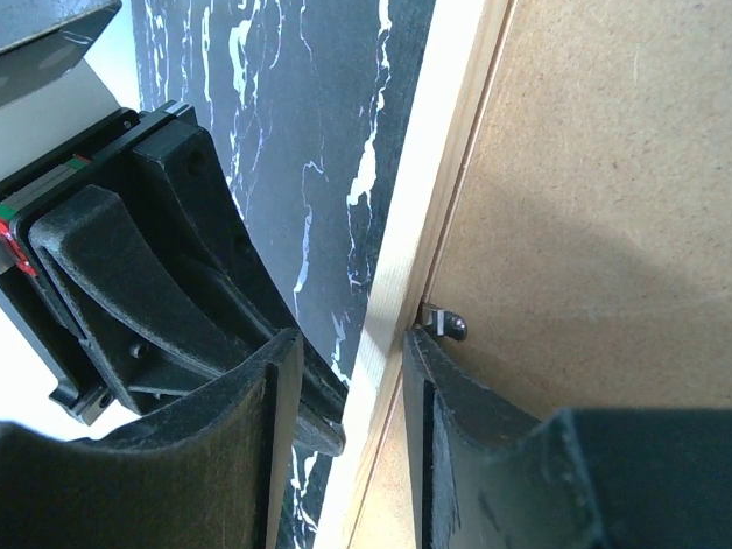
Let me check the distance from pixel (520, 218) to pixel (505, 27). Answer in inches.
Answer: Approximately 1.6 in
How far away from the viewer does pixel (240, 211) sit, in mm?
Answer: Approximately 295 mm
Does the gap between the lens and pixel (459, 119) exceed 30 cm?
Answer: No
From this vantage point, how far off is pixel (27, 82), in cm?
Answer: Approximately 12.2 cm
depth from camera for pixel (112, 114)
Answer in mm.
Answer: Approximately 155 mm
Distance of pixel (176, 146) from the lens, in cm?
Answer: Approximately 14.7 cm
